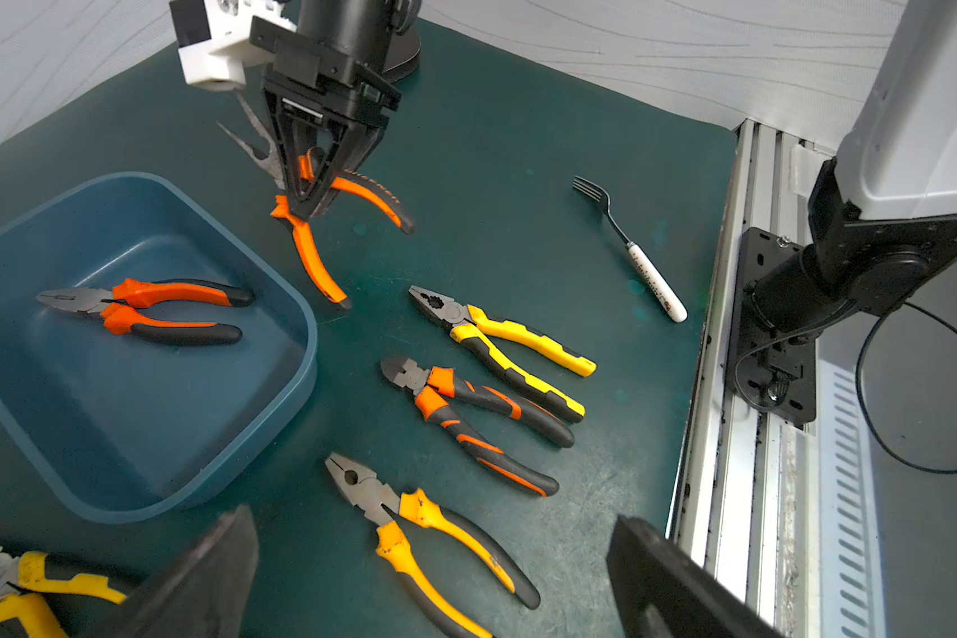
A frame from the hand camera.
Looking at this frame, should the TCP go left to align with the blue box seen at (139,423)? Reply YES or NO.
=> YES
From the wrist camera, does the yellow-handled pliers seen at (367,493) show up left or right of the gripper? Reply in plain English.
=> To line up with the yellow-handled pliers seen at (367,493), the gripper must shift left.
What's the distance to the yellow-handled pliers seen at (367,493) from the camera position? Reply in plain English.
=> In camera coordinates, the yellow-handled pliers seen at (367,493) have a depth of 0.259 m.
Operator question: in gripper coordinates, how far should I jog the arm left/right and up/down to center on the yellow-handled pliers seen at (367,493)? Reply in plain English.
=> In the gripper frame, pointing the fingers straight at the yellow-handled pliers seen at (367,493) calls for a shift of 0.046 m to the left and 0.125 m down.
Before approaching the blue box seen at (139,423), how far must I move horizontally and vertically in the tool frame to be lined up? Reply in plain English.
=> The sideways and vertical offset from the gripper's axis to the blue box seen at (139,423) is 0.216 m to the left and 0.097 m down.
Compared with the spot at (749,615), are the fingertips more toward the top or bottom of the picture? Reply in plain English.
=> The fingertips are closer to the top edge than the spot at (749,615).
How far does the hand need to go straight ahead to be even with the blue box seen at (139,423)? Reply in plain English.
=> The fingertips would draw level with the blue box seen at (139,423) after a forward move of 0.154 m.
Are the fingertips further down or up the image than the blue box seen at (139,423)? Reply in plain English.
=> In the image, the fingertips appear further down.
